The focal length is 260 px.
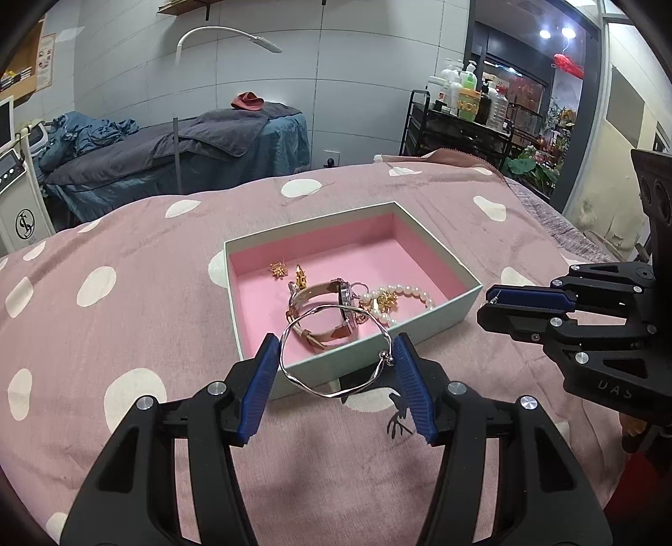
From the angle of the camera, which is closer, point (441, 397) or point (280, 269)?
point (441, 397)

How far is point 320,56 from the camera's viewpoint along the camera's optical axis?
38.44 inches

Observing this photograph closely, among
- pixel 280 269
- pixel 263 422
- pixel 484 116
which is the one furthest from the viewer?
pixel 484 116

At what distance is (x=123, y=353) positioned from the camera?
17.2 cm

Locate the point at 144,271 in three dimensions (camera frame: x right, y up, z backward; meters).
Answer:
(-0.234, 0.000, -0.254)

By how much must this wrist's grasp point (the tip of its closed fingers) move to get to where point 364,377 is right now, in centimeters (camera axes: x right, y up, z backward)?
(2.4, -5.0, -6.1)

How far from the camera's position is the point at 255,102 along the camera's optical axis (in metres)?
0.741

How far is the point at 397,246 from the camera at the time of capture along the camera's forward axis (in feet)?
1.009

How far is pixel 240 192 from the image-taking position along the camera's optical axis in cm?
39.9

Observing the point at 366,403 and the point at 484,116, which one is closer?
the point at 366,403

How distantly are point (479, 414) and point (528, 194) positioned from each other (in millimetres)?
639

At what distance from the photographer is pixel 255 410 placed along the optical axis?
0.077 meters

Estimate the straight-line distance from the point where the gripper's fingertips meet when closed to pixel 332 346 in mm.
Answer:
82

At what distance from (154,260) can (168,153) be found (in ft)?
2.050

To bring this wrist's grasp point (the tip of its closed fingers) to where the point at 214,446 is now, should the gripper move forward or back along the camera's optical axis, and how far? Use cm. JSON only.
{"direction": "back", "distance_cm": 8.0}

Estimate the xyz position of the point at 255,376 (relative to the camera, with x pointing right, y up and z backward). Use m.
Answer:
(-0.029, -0.039, -0.086)

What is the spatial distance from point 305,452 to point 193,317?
0.159 meters

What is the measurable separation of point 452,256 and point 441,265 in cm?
2.2

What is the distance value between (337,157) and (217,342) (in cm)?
135.3

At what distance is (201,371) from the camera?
17.9cm

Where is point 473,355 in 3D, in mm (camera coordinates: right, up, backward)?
(123, -75, -198)

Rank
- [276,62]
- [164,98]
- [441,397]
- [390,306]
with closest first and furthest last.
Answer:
[441,397] < [390,306] < [276,62] < [164,98]

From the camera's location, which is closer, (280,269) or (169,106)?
(280,269)

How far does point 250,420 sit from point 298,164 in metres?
1.093

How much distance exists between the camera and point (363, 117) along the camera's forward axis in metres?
1.180

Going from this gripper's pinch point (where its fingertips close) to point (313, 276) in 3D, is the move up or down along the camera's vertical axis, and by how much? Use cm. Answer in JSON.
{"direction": "up", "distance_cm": 2.9}

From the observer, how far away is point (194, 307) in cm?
22.8
